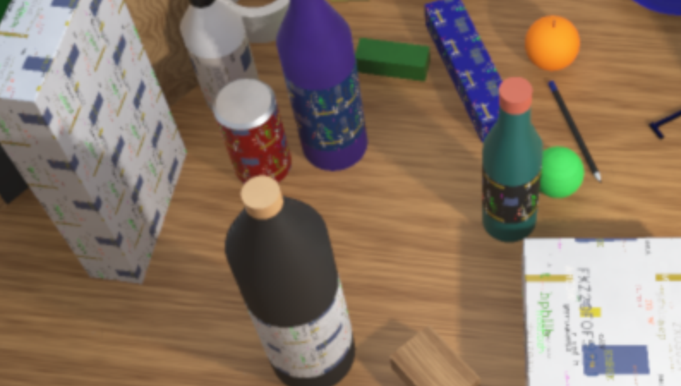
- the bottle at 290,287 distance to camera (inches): 35.0
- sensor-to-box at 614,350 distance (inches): 39.4
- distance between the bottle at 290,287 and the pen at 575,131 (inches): 18.3
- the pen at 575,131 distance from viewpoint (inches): 47.4
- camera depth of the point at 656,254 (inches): 41.4
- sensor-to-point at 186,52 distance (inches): 49.4
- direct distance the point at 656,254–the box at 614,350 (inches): 4.5
